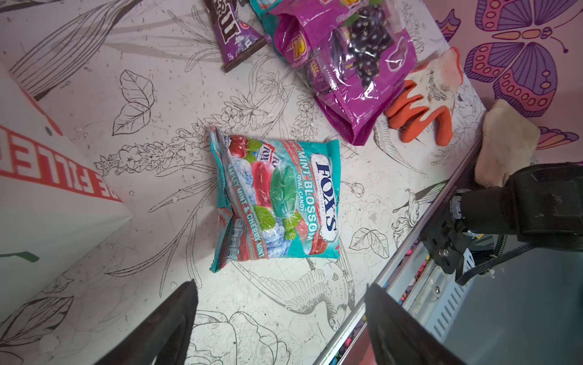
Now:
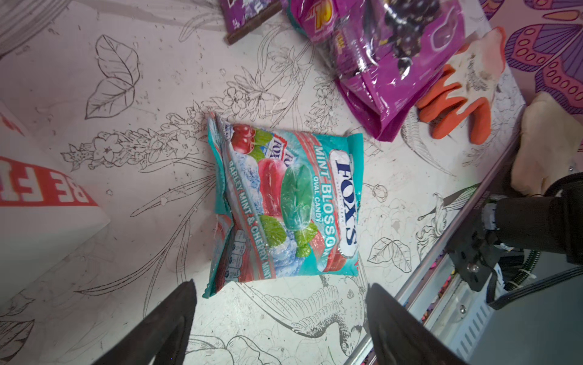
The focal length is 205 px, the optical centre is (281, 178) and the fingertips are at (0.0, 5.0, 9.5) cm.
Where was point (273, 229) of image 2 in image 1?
[264, 216]
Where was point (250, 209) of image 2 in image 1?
[245, 200]
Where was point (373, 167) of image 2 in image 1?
[350, 167]
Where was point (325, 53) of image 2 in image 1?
[303, 76]
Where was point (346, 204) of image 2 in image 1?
[326, 197]
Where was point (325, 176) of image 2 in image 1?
[307, 175]
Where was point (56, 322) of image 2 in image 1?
[90, 298]
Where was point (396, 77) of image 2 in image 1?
[362, 93]
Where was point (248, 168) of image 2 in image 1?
[243, 168]
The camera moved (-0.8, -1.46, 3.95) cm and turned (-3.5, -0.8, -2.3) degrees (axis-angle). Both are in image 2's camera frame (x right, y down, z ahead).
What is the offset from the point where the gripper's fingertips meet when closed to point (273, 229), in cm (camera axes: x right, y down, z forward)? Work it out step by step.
In image 1: (264, 216)
Lens distortion: small
Without the rotation = (264, 216) rotated by (3.5, 0.8, 2.3) degrees = (266, 202)
Parallax in y = 202 − 229 = -27 px
Pixels from centre = 202 − 178 = 24 px
Depth = (focal length × move down − pixels from centre × move ahead) ÷ parallax = (205 × (-1.46) − 24 × 3.95) ÷ (-27) = (-299.3 − 94.8) ÷ (-27) = -394.1 ÷ (-27) = 14.6 cm
Right of the camera ≈ -0.6 cm
Down from the camera ≈ 3.4 cm
Offset = (right, down, depth) − fingertips = (-0.6, 3.4, 14.6) − (0.0, 5.0, 9.5) = (-0.6, -1.6, 5.1) cm
Between the fingers? no
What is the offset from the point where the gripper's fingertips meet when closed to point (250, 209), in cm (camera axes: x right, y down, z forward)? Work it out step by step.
In image 1: (245, 200)
Lens distortion: small
Without the rotation = (245, 200) rotated by (3.5, 0.8, 2.3) degrees = (248, 186)
Parallax in y = 186 − 209 = -23 px
Pixels from centre = 186 − 178 = 8 px
Depth = (focal length × move down − pixels from centre × move ahead) ÷ parallax = (205 × (-1.46) − 8 × 3.95) ÷ (-23) = (-299.3 − 31.6) ÷ (-23) = -330.9 ÷ (-23) = 14.4 cm
Right of the camera ≈ -2.2 cm
Down from the camera ≈ 2.0 cm
Offset = (right, down, depth) − fingertips = (-2.2, 2.0, 14.4) − (0.0, 5.0, 9.5) = (-2.2, -3.0, 4.9) cm
Between the fingers? no
